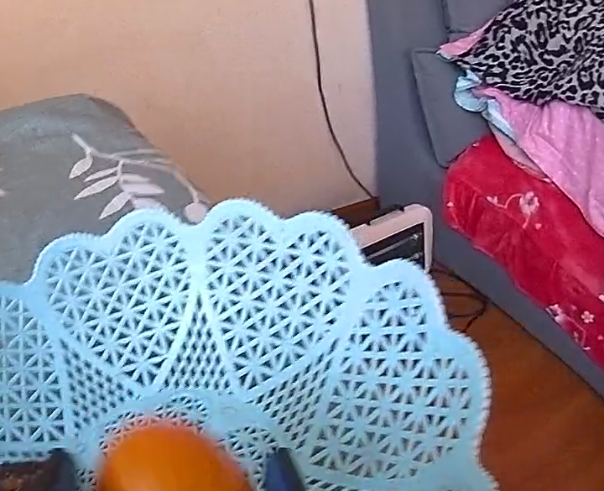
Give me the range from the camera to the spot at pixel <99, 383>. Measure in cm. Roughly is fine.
21 cm.
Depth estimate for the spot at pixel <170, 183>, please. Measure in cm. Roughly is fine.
37 cm.
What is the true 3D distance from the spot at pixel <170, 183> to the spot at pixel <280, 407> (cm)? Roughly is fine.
23 cm.
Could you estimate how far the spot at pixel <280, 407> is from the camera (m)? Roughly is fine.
0.19 m.
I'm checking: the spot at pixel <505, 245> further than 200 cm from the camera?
No.
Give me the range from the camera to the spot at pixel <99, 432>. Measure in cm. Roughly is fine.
19 cm.
